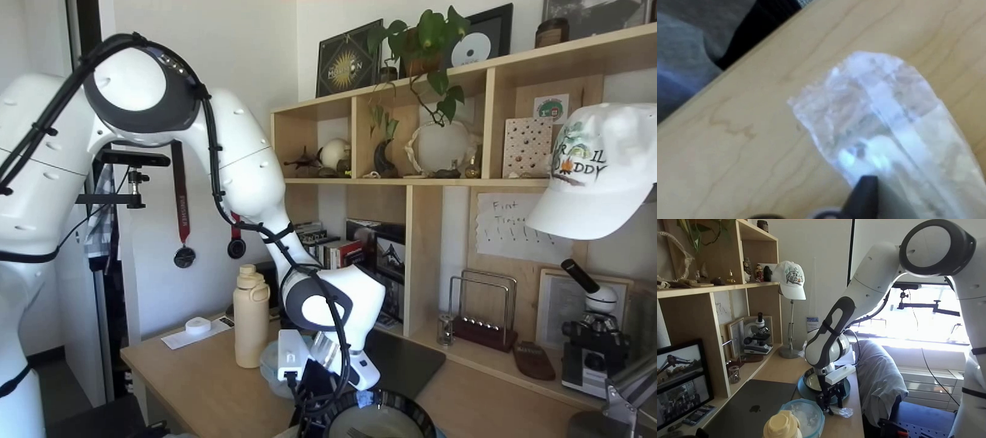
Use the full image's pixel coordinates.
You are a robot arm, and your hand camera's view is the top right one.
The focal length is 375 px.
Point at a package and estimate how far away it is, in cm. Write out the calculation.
Pixel: (914, 157)
Opposite edges: (882, 215), (972, 152)
Span in the image = sqrt((972 - 882)^2 + (215 - 152)^2) = 110 px
Physical span: about 4.6 cm
Depth = focal length * physical span / span in the image = 375 * 4.6 / 110 = 15.7 cm
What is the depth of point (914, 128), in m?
0.15
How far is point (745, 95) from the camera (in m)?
0.17
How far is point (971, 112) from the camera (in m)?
0.17
